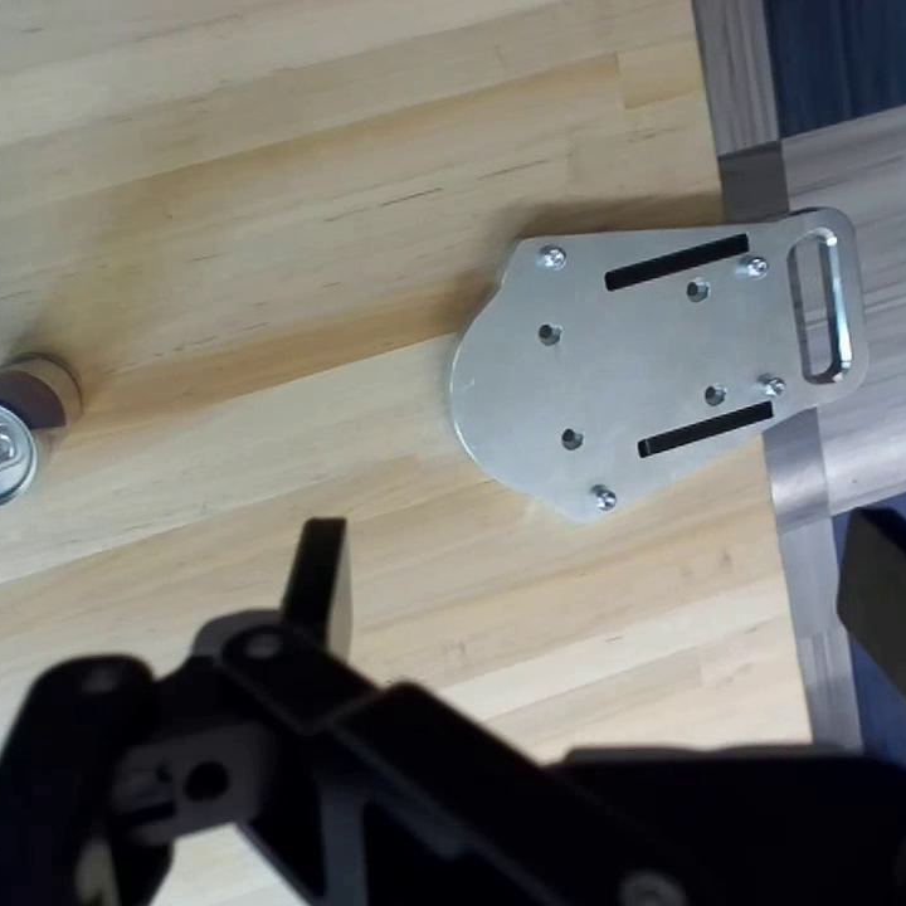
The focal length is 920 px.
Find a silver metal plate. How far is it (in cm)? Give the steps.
Position in the image: (618, 381)
Edge pixels: (644, 231), (669, 483)
Apparent span = √((669 - 644)² + (483 - 231)²) = 253 px
True span ≈ 16.4 cm
Depth = focal length · true span / apparent span = 920 · 16.4 / 253 = 59.6 cm
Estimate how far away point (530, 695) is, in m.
0.648
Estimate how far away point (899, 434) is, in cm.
161.0
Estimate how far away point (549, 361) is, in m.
0.568
